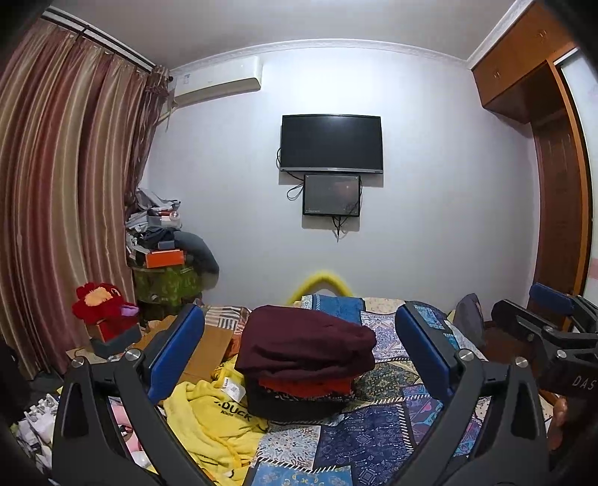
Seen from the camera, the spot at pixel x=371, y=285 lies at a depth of 167 cm.
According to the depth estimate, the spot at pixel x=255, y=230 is 175 cm from the camera.
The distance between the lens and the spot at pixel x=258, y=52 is 156 cm.
